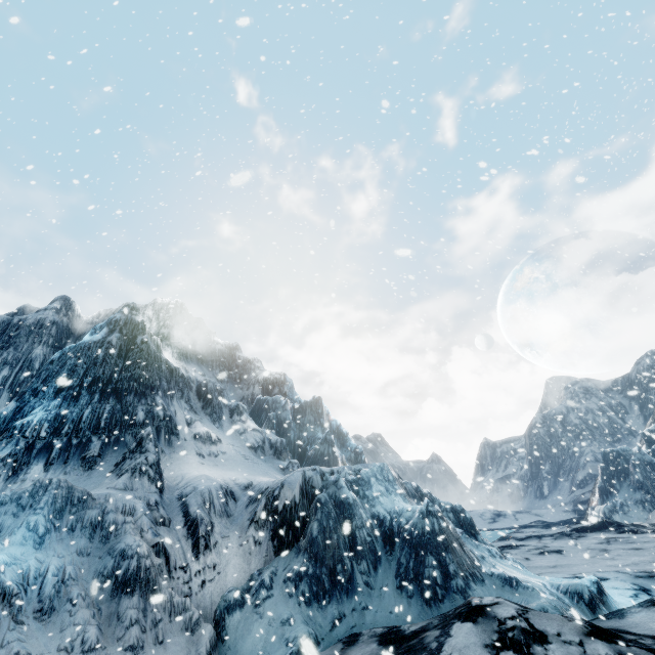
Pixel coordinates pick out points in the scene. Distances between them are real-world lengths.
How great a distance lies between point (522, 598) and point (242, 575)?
8.64 meters

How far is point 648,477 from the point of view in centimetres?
3328

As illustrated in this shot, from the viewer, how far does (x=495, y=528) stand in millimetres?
47812

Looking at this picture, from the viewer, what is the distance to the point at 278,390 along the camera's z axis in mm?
36375

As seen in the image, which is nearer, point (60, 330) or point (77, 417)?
point (77, 417)

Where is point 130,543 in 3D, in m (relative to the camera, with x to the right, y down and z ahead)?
(-5.52, 6.07, 9.18)

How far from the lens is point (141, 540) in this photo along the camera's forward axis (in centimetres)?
953

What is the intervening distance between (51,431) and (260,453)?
42.8 ft

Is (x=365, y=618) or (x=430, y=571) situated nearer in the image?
(x=365, y=618)

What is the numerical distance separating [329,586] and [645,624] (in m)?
7.85

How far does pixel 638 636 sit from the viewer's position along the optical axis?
21.4 ft

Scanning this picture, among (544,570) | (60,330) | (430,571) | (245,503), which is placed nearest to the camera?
(430,571)

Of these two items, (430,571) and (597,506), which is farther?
(597,506)

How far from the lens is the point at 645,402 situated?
71812 millimetres

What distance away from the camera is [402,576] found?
10508mm

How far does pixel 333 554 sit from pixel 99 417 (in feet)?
51.0

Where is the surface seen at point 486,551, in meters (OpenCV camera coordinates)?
(6.27, 8.81, 12.91)

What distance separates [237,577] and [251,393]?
25754mm

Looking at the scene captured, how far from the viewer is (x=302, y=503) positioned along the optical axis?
12.9m

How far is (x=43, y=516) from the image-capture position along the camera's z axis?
8.88 metres

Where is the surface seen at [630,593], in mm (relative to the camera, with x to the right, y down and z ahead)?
(10344, 9053, 11164)

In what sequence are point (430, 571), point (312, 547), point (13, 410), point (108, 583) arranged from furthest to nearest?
point (13, 410)
point (312, 547)
point (430, 571)
point (108, 583)

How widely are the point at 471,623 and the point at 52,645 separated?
865 centimetres
